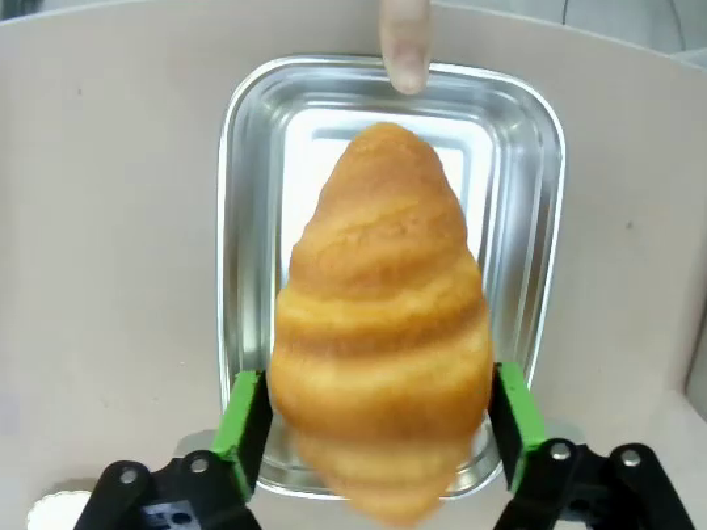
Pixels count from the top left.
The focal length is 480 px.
Input: Could you figure out which of the bread located at (382, 319) and the container located at (525, 196) is farther away? Use a full sentence.
Output: Of the bread located at (382, 319) and the container located at (525, 196), the camera is farther from the container.
Input: Work out how far the container located at (525, 196) is from the bread located at (382, 319). Use a full sentence.
Output: The straight-line distance between the container located at (525, 196) and the bread located at (382, 319) is 4.3 inches.
Input: how far away is the surface at (673, 227) from the camera in this shot
Use a full sentence.
Output: The surface at (673, 227) lies at roughly 8.8 inches from the camera.
Input: is the surface at (9, 391) more distant from the lens than the surface at (312, 4)
Yes or no?
Output: Yes
Input: What's the range from the camera to the surface at (251, 379)? Use a full sentence.
Output: From the lens, the surface at (251, 379) is about 5.2 inches away.
Input: Tell me the distance between the camera and the surface at (627, 437). Use a full sentence.
Output: The scene depth at the surface at (627, 437) is 10.2 inches.
Input: Which of these two is further from the camera: the surface at (474, 282), the surface at (564, 371)? Use a full sentence.
Output: Of the surface at (474, 282) and the surface at (564, 371), the more distant from the viewpoint is the surface at (564, 371).
Input: So how far is the surface at (627, 437) from the surface at (564, 371)? Use a full sentence.
Output: The real-world distance between the surface at (627, 437) and the surface at (564, 371) is approximately 3.1 inches.
